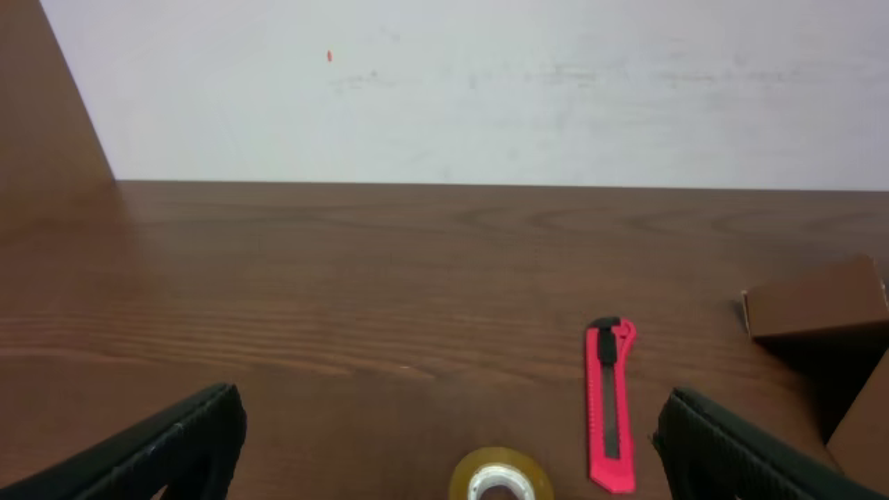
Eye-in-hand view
In image terms, is the box at x=816, y=314 left of the end effector?
A: Yes B: No
Answer:
B
what depth is the box at x=816, y=314 at
A: 0.731 m B: 1.183 m C: 0.452 m D: 0.280 m
Answer:
D
